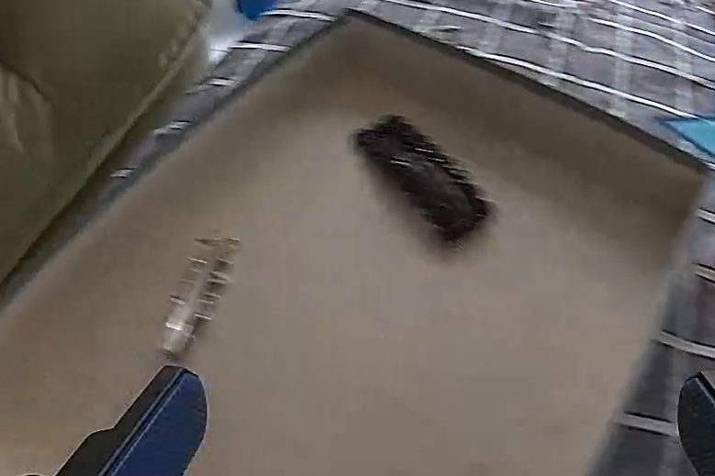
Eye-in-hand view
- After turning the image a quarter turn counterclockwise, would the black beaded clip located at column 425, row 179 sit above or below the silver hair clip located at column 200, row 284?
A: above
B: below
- A: above
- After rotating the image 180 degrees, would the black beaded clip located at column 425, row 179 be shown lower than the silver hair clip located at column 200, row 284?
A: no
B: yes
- B: yes
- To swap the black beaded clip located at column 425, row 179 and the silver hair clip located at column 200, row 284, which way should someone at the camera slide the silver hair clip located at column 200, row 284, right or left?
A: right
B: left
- A: right
